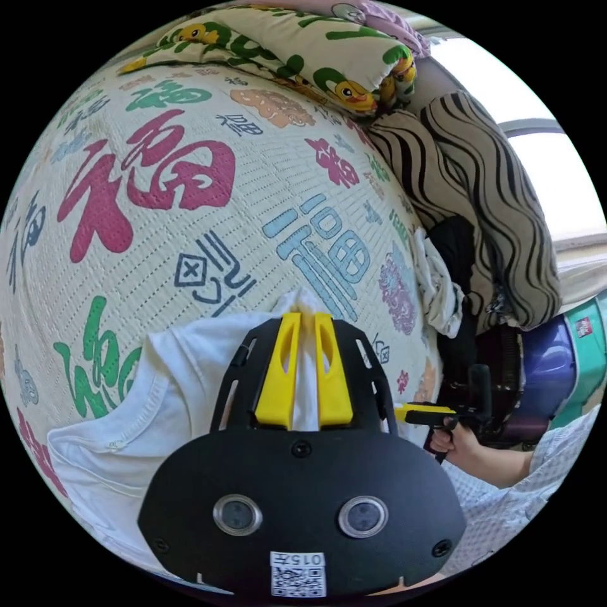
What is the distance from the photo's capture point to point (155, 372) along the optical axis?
10.2 centimetres

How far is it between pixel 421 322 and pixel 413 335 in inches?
2.71

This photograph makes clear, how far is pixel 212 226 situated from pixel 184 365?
0.410 ft

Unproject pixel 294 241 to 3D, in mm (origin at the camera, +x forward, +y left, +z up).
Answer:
(196, 14, 77)

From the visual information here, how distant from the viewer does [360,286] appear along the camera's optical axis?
25.3 centimetres

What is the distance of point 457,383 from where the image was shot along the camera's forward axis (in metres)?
0.58

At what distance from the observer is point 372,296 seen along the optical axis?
0.883 feet

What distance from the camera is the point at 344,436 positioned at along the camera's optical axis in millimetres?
48

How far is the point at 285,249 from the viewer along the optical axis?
18.7 centimetres

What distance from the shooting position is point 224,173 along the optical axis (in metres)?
0.15

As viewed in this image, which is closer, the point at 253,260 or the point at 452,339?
the point at 253,260

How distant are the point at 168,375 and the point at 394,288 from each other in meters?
0.36

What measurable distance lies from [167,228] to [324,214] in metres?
0.20

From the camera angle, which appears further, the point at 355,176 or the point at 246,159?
the point at 355,176

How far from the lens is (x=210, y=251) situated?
0.460ft

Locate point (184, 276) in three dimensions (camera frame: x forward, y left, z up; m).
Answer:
(0.126, 0.102, 0.027)

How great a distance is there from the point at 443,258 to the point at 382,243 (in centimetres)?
25.6

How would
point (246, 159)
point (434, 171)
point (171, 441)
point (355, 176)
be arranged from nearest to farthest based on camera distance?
point (171, 441), point (246, 159), point (355, 176), point (434, 171)

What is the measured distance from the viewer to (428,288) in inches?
15.03

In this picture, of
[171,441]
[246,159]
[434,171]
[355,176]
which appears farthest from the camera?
[434,171]

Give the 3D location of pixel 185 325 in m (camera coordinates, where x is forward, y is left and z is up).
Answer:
(0.114, 0.091, -0.012)

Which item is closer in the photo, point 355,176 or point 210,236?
point 210,236

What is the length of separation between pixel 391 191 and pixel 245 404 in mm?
598
